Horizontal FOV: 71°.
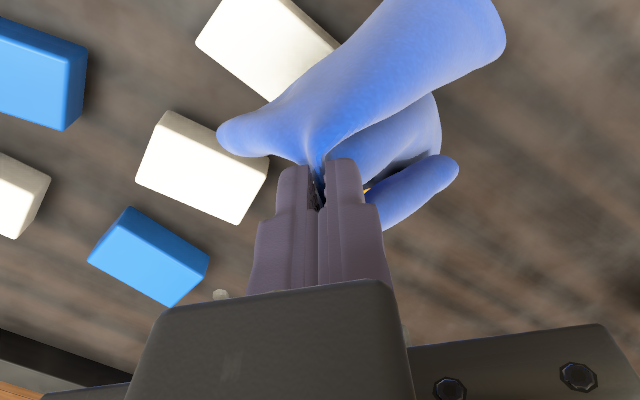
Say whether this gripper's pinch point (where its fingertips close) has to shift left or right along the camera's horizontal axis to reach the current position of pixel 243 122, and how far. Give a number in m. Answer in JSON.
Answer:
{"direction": "left", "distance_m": 0.034}

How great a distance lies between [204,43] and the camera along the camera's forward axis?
0.252 meters

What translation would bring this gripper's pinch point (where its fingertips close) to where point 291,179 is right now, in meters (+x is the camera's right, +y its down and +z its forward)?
(-0.011, -0.005, -0.016)

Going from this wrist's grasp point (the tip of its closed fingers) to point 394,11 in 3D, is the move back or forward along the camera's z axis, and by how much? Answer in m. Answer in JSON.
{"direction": "forward", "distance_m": 0.034}

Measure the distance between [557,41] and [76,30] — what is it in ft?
0.978

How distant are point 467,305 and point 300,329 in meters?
0.395

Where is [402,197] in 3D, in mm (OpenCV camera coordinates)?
(39, -1, 209)

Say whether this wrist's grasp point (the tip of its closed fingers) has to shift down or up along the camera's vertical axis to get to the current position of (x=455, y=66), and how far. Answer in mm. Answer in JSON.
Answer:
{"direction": "up", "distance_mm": 57}

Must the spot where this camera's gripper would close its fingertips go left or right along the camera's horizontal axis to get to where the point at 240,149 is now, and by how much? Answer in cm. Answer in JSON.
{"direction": "left", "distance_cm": 3.6}

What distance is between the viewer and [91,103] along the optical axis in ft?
0.991

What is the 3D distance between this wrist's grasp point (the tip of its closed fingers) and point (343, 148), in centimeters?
2.1

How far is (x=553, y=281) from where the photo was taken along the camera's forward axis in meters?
0.395

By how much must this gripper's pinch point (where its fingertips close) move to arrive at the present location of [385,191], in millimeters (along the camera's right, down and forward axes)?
(29, -2, 49)

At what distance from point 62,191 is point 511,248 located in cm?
36.1

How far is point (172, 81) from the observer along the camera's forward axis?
293 millimetres

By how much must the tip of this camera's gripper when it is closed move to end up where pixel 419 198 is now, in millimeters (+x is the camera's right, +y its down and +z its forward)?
(47, 1, 61)

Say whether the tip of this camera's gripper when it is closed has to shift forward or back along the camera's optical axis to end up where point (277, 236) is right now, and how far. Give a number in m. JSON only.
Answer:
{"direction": "back", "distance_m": 0.040}

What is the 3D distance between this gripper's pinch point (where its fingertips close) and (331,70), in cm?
5.6

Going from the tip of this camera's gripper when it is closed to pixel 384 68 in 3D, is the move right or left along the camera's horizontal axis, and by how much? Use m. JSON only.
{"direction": "right", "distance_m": 0.022}

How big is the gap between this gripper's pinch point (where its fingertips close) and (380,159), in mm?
37
